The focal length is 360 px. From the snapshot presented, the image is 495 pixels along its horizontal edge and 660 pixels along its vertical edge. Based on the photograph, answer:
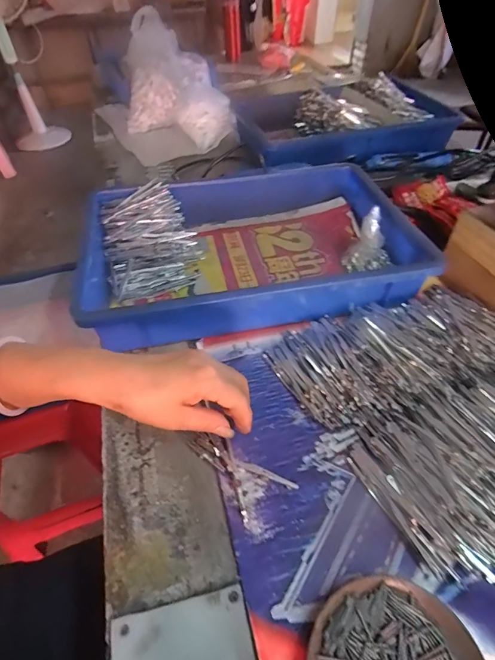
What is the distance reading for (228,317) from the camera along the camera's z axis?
42.2 cm

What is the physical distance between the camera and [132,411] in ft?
0.94

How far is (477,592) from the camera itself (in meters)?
0.28

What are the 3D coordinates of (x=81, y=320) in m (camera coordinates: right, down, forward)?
(-0.169, -0.010, 0.368)

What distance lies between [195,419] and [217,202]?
0.44 metres

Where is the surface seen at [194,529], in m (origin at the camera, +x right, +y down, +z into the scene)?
(-0.045, 0.169, 0.308)

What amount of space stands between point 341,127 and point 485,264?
0.48 metres

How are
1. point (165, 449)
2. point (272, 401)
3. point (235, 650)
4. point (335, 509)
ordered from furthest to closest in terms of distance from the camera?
point (272, 401) → point (165, 449) → point (335, 509) → point (235, 650)

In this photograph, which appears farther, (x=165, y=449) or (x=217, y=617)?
(x=165, y=449)

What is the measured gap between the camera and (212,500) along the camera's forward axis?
32.2cm

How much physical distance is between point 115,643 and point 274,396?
0.24 meters

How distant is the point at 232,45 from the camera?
4.627 feet

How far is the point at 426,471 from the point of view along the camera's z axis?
0.32 meters

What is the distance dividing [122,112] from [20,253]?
4.060 feet

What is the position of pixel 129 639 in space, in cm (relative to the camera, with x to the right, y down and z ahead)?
(-8.2, 21.6, 25.2)

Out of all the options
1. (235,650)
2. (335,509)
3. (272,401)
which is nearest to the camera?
(235,650)

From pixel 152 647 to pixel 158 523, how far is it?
8.1 cm

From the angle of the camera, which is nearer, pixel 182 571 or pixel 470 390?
pixel 182 571

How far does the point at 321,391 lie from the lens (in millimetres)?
378

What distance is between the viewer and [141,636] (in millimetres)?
253

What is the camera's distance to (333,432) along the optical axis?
0.37m

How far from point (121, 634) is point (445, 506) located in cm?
26.2

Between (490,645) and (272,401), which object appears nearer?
(490,645)
